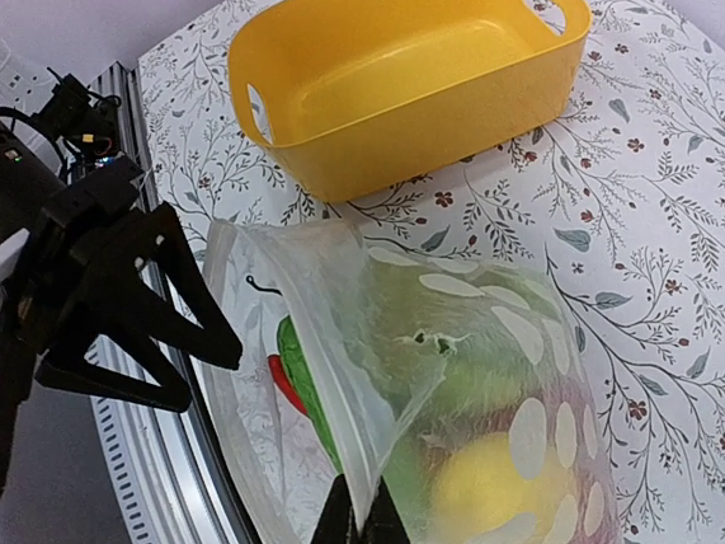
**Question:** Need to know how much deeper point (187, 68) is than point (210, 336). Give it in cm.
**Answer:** around 39.6 centimetres

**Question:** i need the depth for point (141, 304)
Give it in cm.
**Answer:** around 14.7 centimetres

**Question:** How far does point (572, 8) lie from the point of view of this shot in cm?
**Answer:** around 29.8 centimetres

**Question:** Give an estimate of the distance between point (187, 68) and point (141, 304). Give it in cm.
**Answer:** around 56.6 centimetres

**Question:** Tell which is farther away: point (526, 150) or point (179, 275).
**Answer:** point (526, 150)

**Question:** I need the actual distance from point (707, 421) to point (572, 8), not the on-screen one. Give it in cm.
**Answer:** around 36.0 centimetres

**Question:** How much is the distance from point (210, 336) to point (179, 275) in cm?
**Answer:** around 3.2 centimetres

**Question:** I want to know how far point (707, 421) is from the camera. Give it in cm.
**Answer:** around 25.3 centimetres

